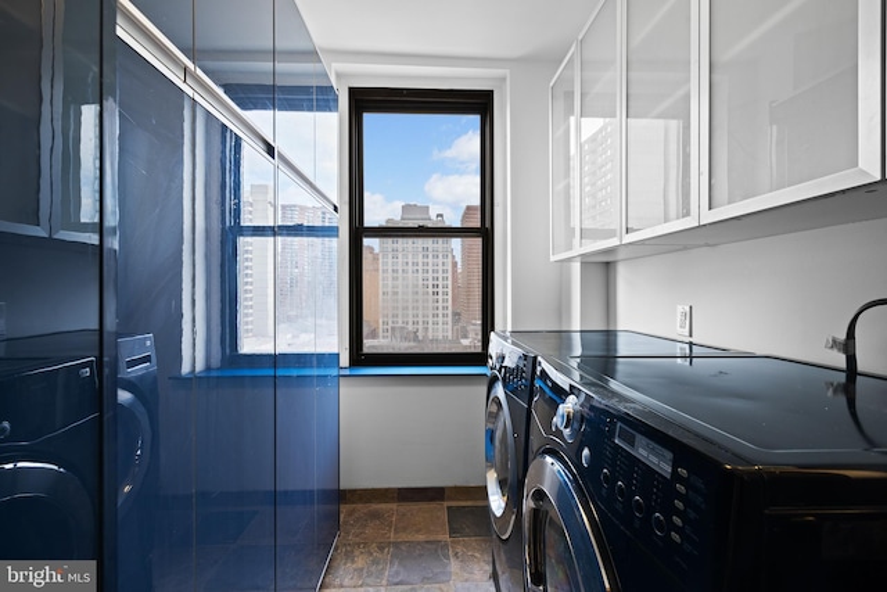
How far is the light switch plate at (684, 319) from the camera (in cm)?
168.8
